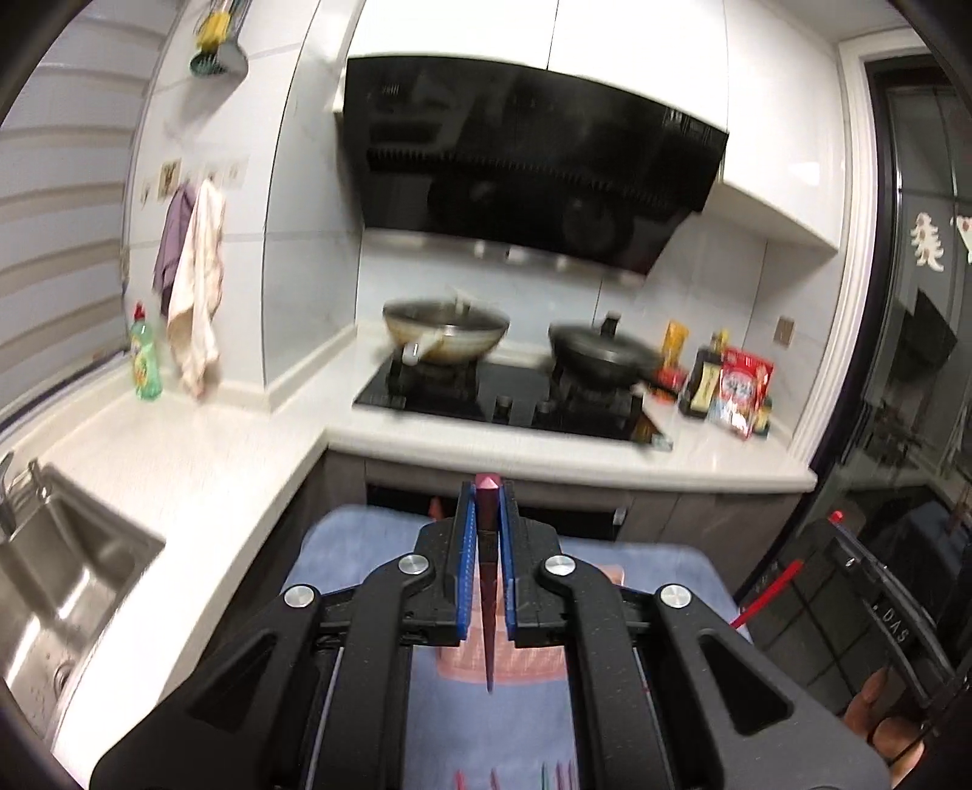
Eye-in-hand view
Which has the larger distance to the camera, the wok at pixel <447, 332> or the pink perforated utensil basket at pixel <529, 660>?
The wok lies farther out.

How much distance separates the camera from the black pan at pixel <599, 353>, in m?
The camera is 0.846 m from the black pan at pixel <599, 353>.

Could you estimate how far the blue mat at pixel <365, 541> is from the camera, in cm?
Somewhere near 51.8 cm.

